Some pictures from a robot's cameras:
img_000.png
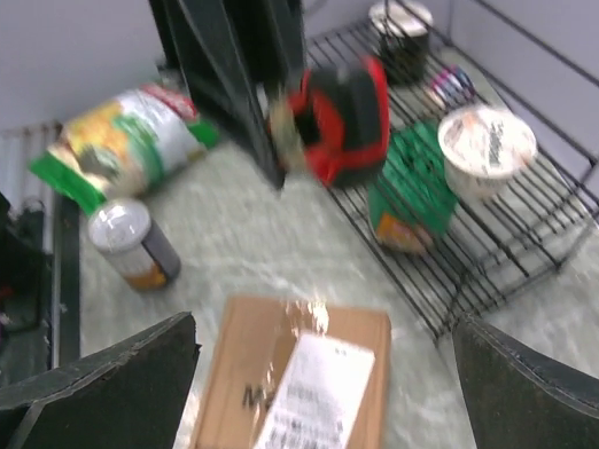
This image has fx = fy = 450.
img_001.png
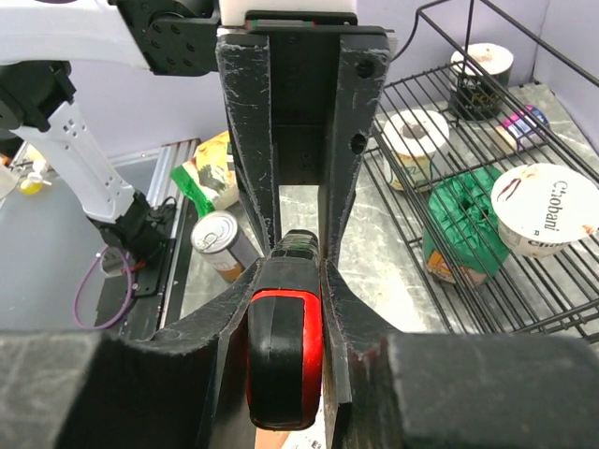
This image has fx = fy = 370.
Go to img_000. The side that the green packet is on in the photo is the right.
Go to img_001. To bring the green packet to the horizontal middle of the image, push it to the left.
